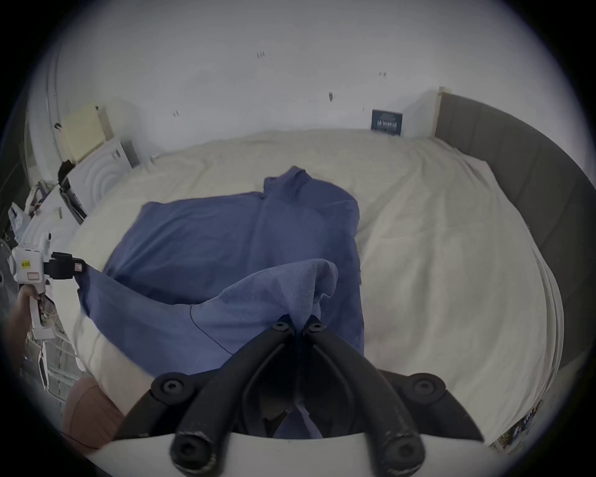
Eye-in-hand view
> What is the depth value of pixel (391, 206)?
Roughly 31.1cm from the viewpoint.
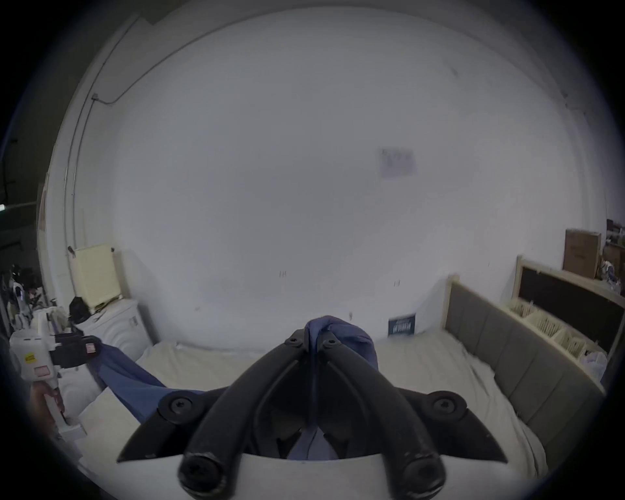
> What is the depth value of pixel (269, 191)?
Roughly 91.1cm from the viewpoint.
